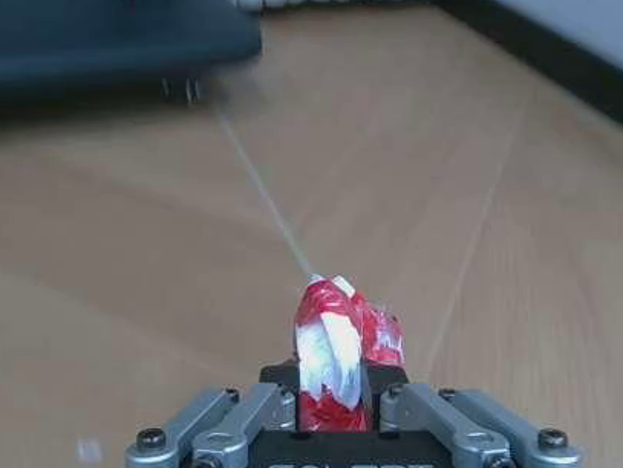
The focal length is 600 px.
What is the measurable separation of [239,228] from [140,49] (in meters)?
0.198

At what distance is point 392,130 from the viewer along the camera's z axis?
25.38 inches

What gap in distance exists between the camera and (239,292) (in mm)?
434

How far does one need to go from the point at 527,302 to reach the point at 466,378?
0.325 ft

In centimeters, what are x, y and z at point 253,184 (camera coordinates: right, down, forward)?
(-5.3, -4.5, 54.1)

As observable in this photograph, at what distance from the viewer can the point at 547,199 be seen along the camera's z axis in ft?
1.867

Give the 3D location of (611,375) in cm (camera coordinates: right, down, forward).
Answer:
(20.4, 9.7, 40.8)

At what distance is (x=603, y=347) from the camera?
428 mm

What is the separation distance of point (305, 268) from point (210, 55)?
24.0 centimetres

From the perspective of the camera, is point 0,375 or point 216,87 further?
point 216,87

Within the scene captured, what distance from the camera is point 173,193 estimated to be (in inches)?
20.46

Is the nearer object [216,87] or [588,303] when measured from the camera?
[588,303]

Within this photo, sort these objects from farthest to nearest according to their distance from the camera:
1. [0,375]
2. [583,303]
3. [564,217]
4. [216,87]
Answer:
[216,87] → [564,217] → [583,303] → [0,375]

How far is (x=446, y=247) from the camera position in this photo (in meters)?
0.500

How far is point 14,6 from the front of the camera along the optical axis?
59.8cm

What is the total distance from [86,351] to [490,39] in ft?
2.396

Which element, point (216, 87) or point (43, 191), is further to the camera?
point (216, 87)

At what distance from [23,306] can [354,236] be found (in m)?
0.255

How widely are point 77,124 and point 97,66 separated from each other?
0.278ft

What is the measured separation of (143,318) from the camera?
405 millimetres

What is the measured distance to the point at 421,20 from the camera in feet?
3.024

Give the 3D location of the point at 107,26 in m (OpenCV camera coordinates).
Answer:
(-0.197, -0.201, 0.574)

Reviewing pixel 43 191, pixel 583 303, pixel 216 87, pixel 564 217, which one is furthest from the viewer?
pixel 216 87
